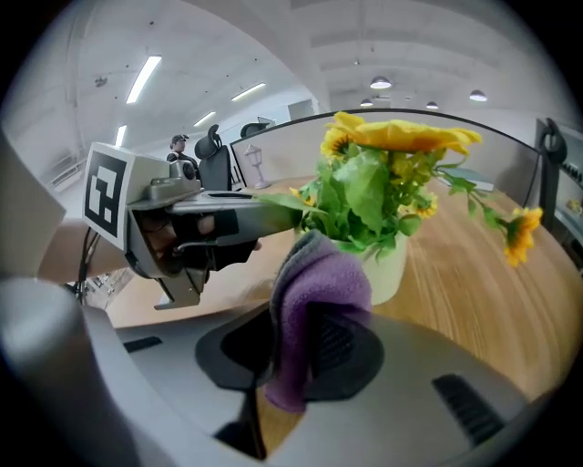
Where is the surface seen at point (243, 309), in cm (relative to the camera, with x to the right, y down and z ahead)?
(-3.1, 5.2, 8.1)

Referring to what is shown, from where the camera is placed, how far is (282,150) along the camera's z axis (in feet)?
1.876

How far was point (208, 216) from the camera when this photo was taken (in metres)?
0.088

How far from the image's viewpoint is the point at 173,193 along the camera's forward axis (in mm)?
86

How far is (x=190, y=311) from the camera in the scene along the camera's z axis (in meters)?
0.155

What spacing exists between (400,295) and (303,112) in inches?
211.00

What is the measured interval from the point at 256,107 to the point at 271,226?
5765 mm

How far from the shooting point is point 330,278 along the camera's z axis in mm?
80

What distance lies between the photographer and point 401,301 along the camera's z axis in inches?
4.38

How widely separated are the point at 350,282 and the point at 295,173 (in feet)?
2.026

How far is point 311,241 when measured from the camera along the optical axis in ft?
0.285

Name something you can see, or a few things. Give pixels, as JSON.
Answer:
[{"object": "leaves", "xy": [364, 197]}, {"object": "potted plant", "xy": [393, 269]}, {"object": "purple cloth", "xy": [322, 290]}]

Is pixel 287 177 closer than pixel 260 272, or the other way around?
pixel 260 272

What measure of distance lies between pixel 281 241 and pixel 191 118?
6488 millimetres

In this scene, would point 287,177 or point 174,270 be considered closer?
point 174,270

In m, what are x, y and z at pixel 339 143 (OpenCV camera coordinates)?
(0.036, -0.065, 0.089)

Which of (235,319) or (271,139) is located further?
(271,139)

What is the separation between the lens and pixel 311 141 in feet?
1.683
